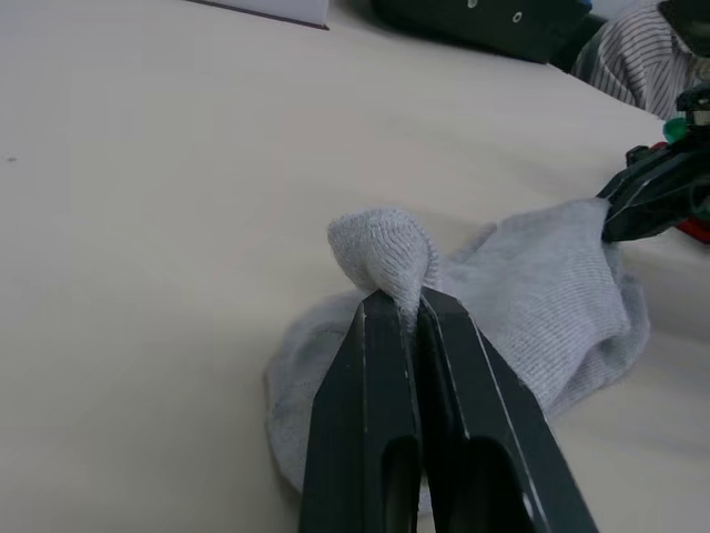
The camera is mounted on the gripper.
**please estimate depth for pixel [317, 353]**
Around 12.3 centimeters.

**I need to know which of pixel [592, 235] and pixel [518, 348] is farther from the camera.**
Pixel [592, 235].

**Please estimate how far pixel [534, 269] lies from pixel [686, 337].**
Around 11.2 centimeters.

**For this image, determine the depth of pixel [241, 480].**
Around 10.5 centimeters.

